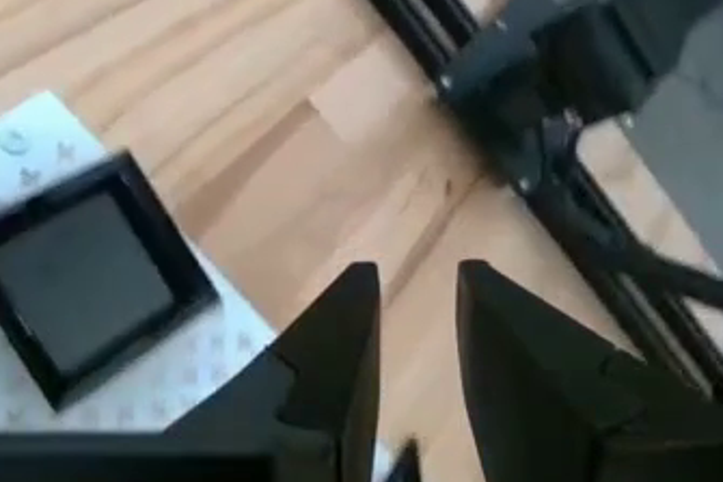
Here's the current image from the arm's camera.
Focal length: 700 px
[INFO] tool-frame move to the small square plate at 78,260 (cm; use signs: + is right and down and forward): (-10.2, 4.8, 10.7)
